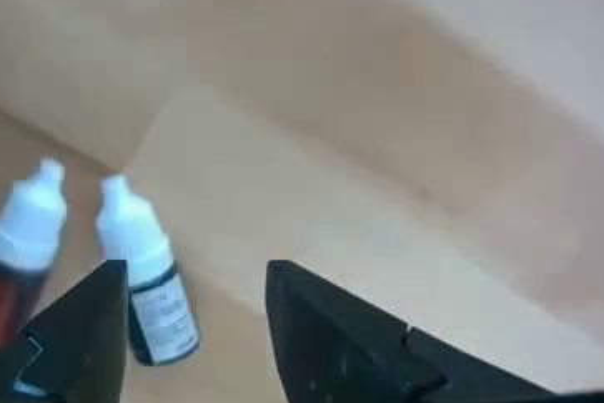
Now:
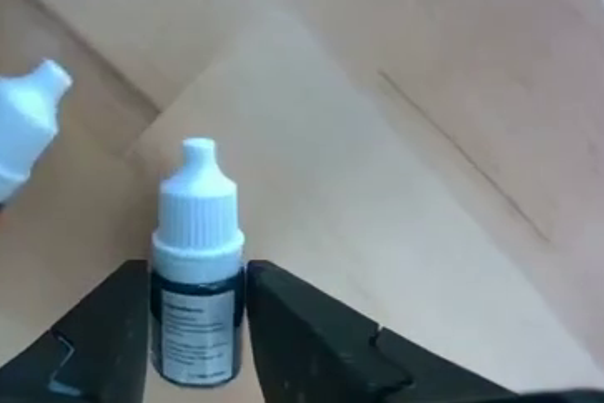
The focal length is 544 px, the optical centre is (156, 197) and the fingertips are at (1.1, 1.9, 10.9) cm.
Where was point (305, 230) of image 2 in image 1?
[246, 229]
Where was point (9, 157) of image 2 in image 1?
[40, 236]
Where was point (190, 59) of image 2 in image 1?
[128, 130]
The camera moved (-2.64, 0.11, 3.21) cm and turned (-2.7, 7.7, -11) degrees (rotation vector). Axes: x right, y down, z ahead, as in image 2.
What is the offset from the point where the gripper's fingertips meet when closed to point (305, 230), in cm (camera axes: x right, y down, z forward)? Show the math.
In image 1: (246, 229)
Lens distortion: small
Corrected for the turn = (246, 229) rotated by (2.7, -7.7, 11) degrees = (167, 213)
Disparity in x = 167 - 305 = -138 px
Pixels from centre = 167 - 156 = 11 px
Depth = (focal length · move right - pixels from centre · move ahead) / disparity = (544 · (-2.64) - 11 · 3.21) / (-138) = (-1436.16 - 35.31) / (-138) = -1471.47 / (-138) = 10.7 cm
Right of the camera = (x - centre x) · depth / focal length = (305 - 156) · 10.7 / 544 = 2.9 cm
Down from the camera = (y - centre y) · depth / focal length = (230 - 197) · 10.7 / 544 = 0.6 cm
From the fingertips = (right, down, depth) - fingertips = (2.9, 0.6, 10.7) - (1.1, 1.9, 10.9) = (1.8, -1.3, -0.2) cm
If I closed now, would that point be between the fingertips? maybe
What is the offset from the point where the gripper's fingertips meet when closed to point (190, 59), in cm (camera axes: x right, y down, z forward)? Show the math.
In image 1: (128, 130)
Lens distortion: small
Corrected for the turn = (128, 130) rotated by (2.7, -7.7, 11) degrees = (70, 91)
Disparity in x = 70 - 190 = -120 px
Pixels from centre = 70 - 156 = -86 px
Depth = (focal length · move right - pixels from centre · move ahead) / disparity = (544 · (-2.64) - (-86) · 3.21) / (-120) = (-1436.16 - (-276.06)) / (-120) = -1160.1 / (-120) = 9.7 cm
Right of the camera = (x - centre x) · depth / focal length = (190 - 156) · 9.7 / 544 = 0.6 cm
Down from the camera = (y - centre y) · depth / focal length = (59 - 197) · 9.7 / 544 = -2.5 cm
From the fingertips = (right, down, depth) - fingertips = (0.6, -2.5, 9.7) - (1.1, 1.9, 10.9) = (-0.5, -4.4, -1.2) cm
If I closed now, would that point be between the fingertips? no
